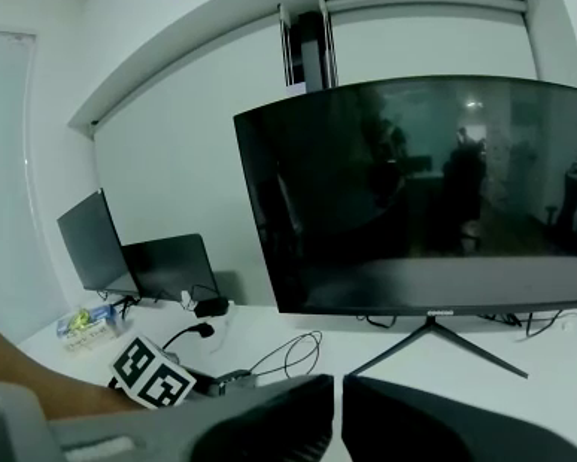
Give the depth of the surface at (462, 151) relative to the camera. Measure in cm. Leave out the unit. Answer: 23.7
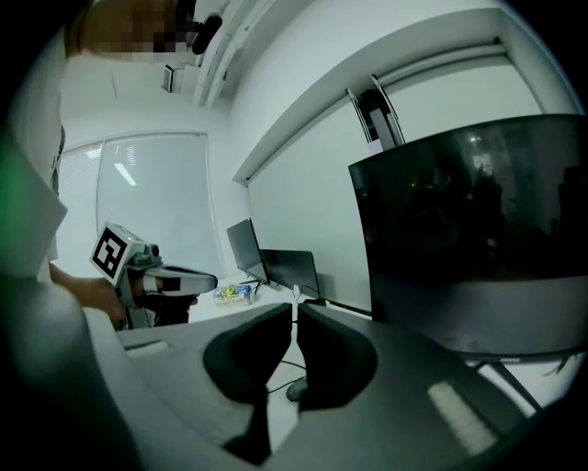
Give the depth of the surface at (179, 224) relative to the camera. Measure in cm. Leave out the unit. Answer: 111.4
